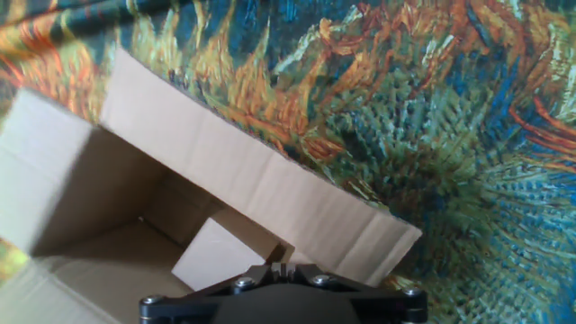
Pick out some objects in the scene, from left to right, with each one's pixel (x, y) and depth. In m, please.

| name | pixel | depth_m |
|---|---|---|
| open cardboard box | [167, 196] | 0.395 |
| small white box | [229, 243] | 0.334 |

